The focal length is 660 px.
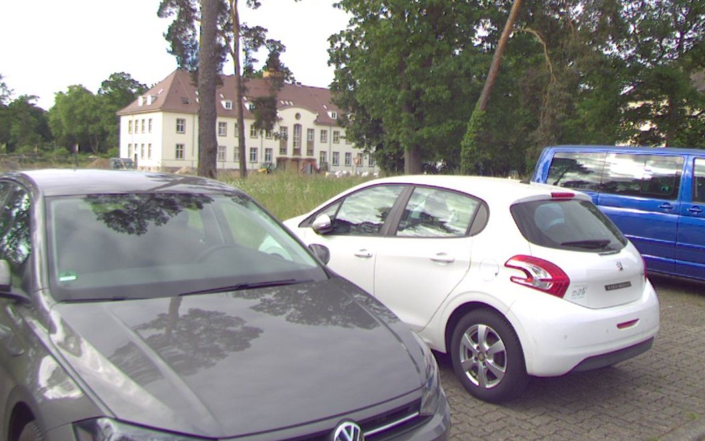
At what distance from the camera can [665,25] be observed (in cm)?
4513

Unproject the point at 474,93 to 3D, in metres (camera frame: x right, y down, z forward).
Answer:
(7.51, -7.48, 40.19)

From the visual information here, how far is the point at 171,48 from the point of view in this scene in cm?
4950

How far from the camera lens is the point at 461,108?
1561 inches

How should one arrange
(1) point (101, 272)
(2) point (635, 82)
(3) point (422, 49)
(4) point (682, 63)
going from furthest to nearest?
(2) point (635, 82) > (4) point (682, 63) > (3) point (422, 49) > (1) point (101, 272)

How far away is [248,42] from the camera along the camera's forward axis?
52.2 meters

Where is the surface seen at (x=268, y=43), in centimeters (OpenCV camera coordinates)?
(-640, -1315, 5052)

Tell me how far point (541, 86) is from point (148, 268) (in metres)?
36.7

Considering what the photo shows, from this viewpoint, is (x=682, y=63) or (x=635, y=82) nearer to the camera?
(x=682, y=63)

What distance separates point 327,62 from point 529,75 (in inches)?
1280

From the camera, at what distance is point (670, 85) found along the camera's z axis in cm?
4429

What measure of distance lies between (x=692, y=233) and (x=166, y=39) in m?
46.2

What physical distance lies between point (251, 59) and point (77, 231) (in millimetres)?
49544

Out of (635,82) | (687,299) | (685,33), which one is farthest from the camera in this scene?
(635,82)

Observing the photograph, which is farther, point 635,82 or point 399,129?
point 635,82

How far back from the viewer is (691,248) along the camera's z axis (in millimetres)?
8545

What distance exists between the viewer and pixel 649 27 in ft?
162

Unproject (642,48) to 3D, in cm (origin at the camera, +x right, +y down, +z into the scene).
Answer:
(2002, -1142, 4468)

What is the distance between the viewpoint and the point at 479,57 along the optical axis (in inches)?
1513

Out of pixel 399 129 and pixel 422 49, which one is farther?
pixel 399 129

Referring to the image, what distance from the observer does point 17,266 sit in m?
2.86

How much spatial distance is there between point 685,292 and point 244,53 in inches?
1854

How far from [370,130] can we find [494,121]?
3015 centimetres
